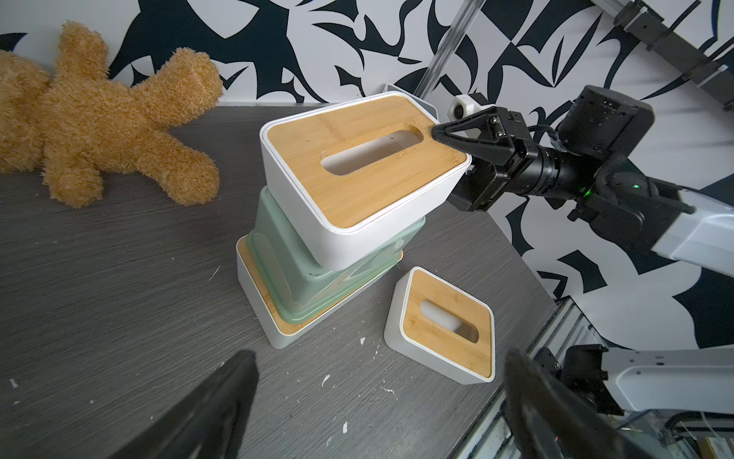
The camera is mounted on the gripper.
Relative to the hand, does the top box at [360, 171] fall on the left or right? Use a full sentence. With the gripper as reference, the top box at [360, 171] sits to the left.
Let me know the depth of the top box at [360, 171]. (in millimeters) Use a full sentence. The z-distance from the camera to the top box at [360, 171] is 223 mm.
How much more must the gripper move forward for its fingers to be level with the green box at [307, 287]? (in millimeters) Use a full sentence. The forward offset of the green box at [307, 287] from the gripper's fingertips along the tool axis is 121 mm.
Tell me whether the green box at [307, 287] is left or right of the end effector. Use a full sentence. Aligning the TCP with the green box at [307, 287] requires a shift to the left.
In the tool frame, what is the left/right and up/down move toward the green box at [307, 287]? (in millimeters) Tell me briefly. Go 61 mm left and 69 mm down.
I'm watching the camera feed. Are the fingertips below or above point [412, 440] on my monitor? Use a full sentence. In the picture, the fingertips are above point [412, 440].
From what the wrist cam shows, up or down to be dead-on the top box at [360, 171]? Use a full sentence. In my own camera frame, to point at the top box at [360, 171] I have to go up.
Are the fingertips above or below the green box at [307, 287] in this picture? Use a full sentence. In the picture, the fingertips are below the green box at [307, 287].
